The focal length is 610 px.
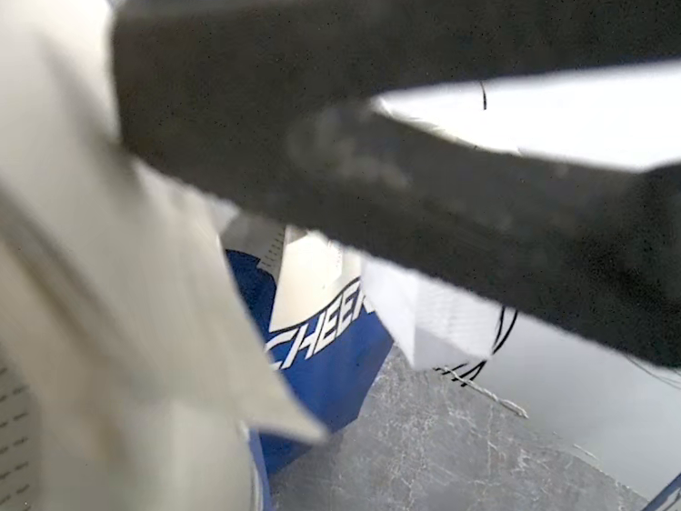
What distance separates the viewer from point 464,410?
64.1 cm

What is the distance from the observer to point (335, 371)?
425 mm

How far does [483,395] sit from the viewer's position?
0.670 metres

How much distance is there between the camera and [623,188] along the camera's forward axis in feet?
0.249
